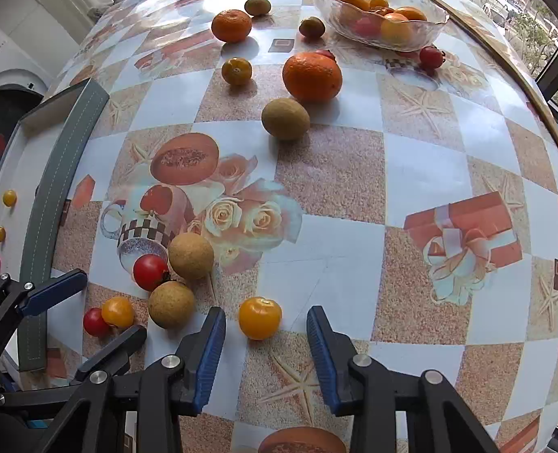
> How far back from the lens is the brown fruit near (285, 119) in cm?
Roughly 13.1 cm
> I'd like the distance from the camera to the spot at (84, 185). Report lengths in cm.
Roughly 16.7 cm
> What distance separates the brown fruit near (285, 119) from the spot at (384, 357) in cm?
Roughly 14.0 cm
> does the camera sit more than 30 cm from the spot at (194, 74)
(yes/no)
No
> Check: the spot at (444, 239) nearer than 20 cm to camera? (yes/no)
Yes
